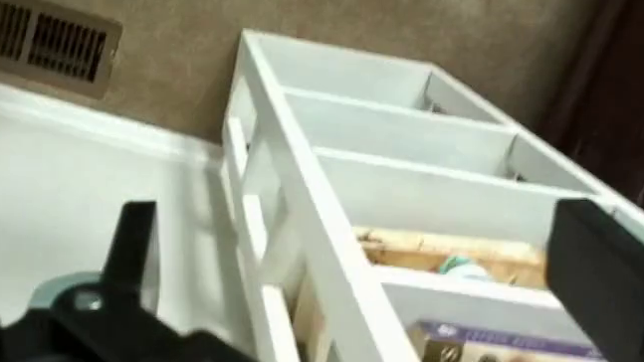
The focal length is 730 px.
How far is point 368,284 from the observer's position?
462 millimetres

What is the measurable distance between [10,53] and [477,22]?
76.5 cm

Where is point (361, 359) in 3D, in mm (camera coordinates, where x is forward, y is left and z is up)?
(400, -20, -94)

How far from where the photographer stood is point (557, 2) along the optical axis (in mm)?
1253

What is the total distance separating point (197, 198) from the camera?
3.279ft

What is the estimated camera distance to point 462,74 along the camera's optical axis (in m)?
1.27

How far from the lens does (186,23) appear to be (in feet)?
3.75

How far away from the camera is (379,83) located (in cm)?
121.8

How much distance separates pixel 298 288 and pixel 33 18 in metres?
0.70

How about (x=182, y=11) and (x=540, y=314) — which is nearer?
(x=540, y=314)

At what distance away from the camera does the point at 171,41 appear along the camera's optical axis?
45.20 inches

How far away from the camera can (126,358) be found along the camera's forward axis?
9.6 cm

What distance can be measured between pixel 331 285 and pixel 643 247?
0.35 m

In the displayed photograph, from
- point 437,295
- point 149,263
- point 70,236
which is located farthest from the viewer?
point 70,236

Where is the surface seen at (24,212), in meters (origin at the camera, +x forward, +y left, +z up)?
(0.795, 0.337, -0.037)

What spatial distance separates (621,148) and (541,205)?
0.45m

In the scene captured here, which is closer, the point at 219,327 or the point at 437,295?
the point at 437,295
